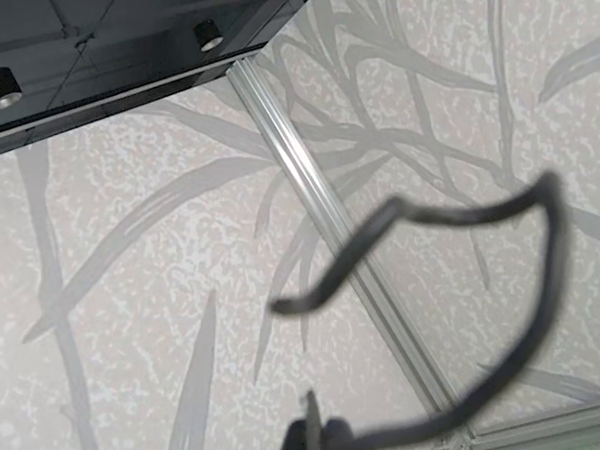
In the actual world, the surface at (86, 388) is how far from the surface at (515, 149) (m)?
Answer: 0.491 m
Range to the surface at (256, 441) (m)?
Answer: 0.686 m
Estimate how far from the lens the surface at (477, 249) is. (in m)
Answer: 0.734 m
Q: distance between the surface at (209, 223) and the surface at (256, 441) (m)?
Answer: 0.228 m
